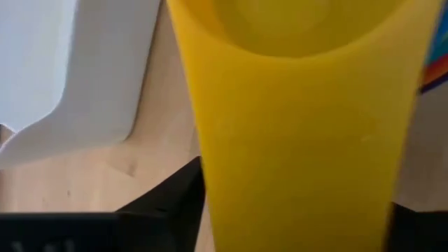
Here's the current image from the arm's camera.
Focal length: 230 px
Would the centre of the photo get closer to the white basket at (75,43) if the white basket at (75,43) were nudged slightly rightward?
yes

Suppose you trimmed away the left half of the picture. Would most of the yellow handle at (304,66) remain?
yes

